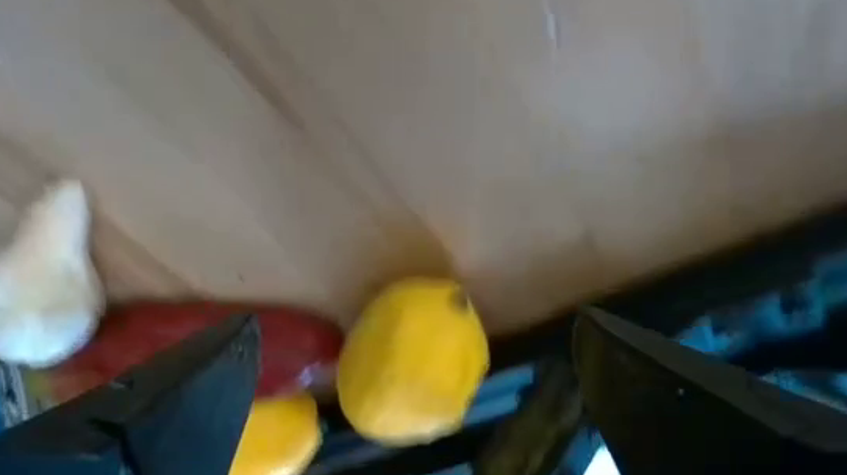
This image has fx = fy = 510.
Suppose you trimmed away the right half of the picture. Would most of the red chili at column 174, row 322 remain? Format: JSON
=> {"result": "yes"}
If the robot finishes with the garlic bulb at column 28, row 289 and moves on to the lemon at column 413, row 353, is its sideways motion in the image to the left or right? Format: JSON
=> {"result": "right"}
Relative to the garlic bulb at column 28, row 289, which way, left or right in the camera view, is the gripper's sideways misalignment? Format: JSON
=> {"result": "right"}
To slide the lemon at column 413, row 353 away from the red chili at column 174, row 322, which way should I push it, right or left, from the camera's view? Format: JSON
=> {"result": "right"}
